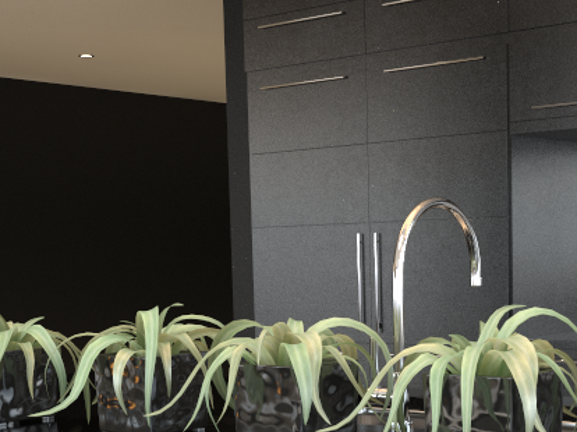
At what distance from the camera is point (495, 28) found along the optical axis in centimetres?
501

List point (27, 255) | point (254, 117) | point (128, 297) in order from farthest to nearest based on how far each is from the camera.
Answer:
point (128, 297) > point (27, 255) > point (254, 117)

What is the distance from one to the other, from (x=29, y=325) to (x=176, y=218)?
7957mm

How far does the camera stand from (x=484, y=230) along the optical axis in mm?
5027

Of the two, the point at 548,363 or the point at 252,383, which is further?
the point at 252,383

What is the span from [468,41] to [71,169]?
17.0ft

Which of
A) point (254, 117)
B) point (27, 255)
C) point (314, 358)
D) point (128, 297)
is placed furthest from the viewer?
point (128, 297)

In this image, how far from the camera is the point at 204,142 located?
35.3 feet

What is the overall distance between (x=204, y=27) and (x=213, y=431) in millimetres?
5434

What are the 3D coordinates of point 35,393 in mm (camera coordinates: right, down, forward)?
(-508, 356, 2470)

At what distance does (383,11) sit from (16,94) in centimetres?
464

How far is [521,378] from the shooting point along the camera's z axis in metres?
1.57

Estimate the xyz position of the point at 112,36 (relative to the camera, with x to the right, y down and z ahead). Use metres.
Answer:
(-1.06, -1.07, 7.73)

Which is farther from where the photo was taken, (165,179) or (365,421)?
(165,179)

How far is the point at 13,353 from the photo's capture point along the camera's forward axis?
2434 millimetres

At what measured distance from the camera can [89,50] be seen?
27.0 ft

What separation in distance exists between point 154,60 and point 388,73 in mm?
3584

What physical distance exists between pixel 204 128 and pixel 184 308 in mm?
1553

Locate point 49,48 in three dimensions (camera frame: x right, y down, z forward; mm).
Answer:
(-1505, -1042, 8092)

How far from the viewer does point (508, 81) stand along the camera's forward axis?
16.3ft

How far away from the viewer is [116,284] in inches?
392

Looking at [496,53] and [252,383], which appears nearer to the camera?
[252,383]

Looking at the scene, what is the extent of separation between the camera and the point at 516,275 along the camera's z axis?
4.97 m
